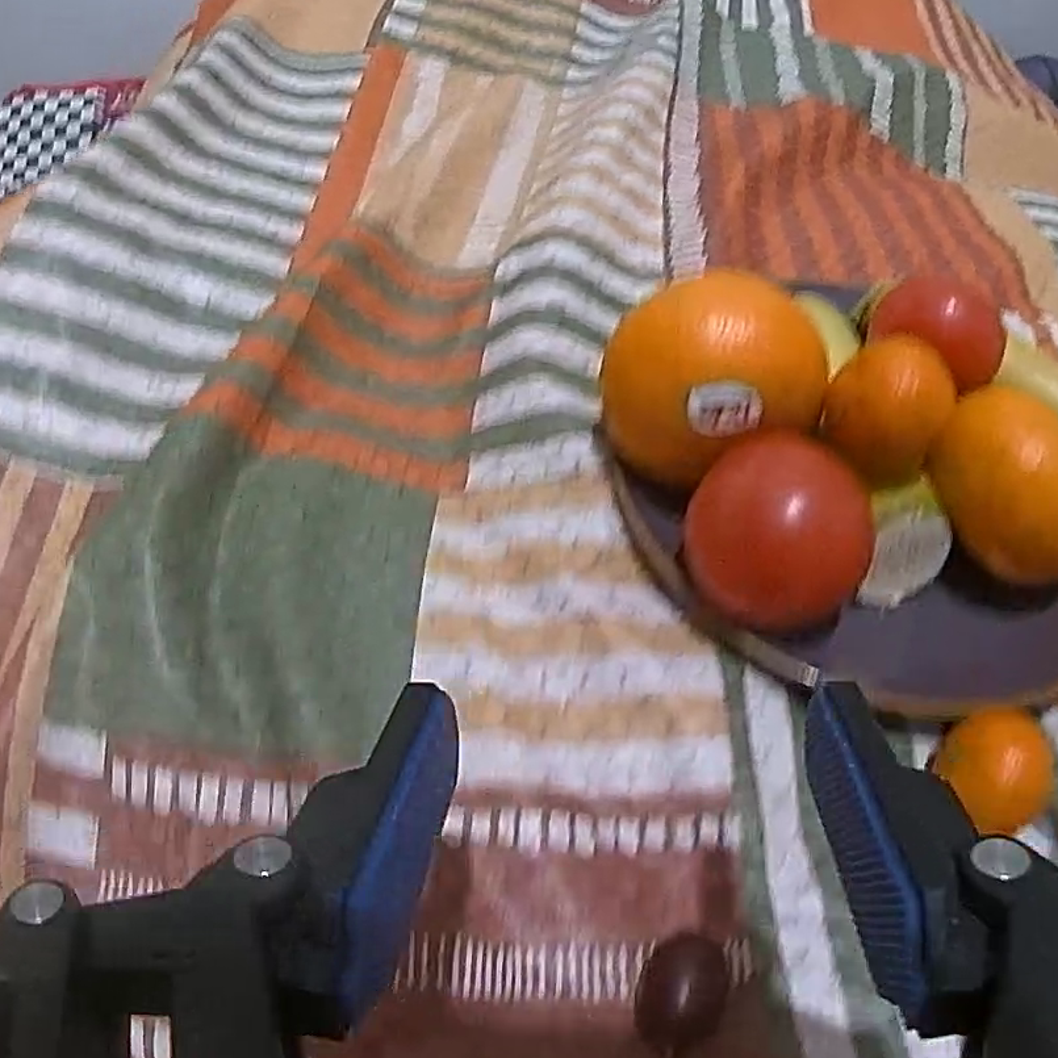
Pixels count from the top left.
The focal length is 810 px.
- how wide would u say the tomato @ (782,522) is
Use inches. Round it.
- 2 inches.
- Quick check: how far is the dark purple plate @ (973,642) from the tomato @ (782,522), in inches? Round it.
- 3 inches.
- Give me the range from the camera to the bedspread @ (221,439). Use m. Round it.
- 0.22 meters.
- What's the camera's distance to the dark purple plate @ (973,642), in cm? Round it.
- 23 centimeters.
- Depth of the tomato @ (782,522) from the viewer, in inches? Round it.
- 7 inches.
